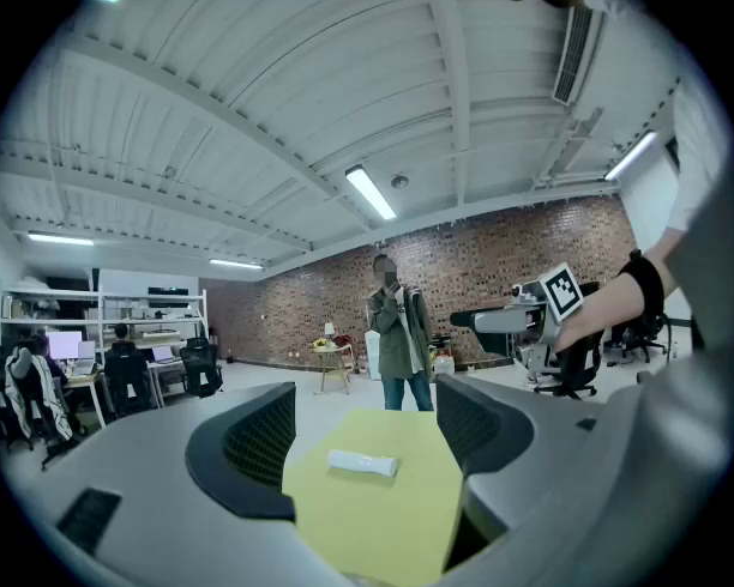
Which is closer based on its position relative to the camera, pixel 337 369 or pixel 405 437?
pixel 405 437

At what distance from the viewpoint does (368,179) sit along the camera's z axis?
1.572 meters

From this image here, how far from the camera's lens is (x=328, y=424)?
169.2cm

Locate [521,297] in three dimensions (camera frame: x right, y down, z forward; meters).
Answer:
(0.235, 0.007, 0.229)

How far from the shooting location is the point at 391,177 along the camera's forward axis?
2107 mm

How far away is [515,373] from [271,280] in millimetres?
5148

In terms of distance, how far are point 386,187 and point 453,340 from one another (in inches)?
98.12

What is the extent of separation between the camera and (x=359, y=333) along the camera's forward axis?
3.216 metres

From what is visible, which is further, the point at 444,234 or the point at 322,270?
the point at 322,270

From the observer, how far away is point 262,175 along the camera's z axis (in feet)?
5.418

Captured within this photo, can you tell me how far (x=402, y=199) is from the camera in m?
2.624

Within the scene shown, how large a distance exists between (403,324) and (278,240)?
2818 millimetres

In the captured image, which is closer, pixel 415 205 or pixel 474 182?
pixel 474 182

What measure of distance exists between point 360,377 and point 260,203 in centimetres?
311.9

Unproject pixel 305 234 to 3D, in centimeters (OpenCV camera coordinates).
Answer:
(-119.0, -115.1, 329.9)

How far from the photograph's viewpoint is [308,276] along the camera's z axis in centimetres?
370.3

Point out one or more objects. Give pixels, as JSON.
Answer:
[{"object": "bottle", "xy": [364, 463]}]

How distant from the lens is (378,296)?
1292mm
